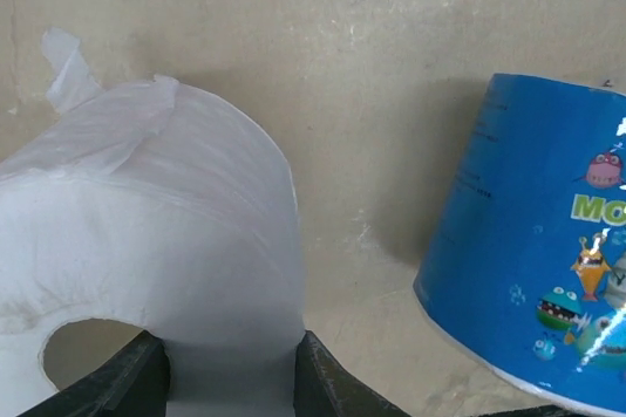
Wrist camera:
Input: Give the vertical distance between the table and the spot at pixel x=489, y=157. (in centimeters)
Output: It's 6.2 centimetres up.
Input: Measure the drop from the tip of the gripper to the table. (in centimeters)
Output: I'd estimate 12.4 centimetres.
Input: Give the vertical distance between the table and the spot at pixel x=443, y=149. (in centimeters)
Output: Its height is 0.0 centimetres.
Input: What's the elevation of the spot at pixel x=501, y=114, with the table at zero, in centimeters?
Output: It's 6.0 centimetres up.
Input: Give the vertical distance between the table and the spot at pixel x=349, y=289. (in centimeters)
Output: Its height is 0.0 centimetres.
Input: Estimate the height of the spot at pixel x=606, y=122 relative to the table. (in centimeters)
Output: It's 9.4 centimetres up.
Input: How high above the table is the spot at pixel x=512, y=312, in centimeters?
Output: Its height is 9.4 centimetres.
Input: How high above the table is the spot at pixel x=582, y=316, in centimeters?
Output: It's 10.5 centimetres up.
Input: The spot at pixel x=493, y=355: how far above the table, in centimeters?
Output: It's 9.5 centimetres up.
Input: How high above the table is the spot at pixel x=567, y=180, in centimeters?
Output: Its height is 9.2 centimetres.
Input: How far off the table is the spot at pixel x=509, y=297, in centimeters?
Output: It's 9.1 centimetres up.
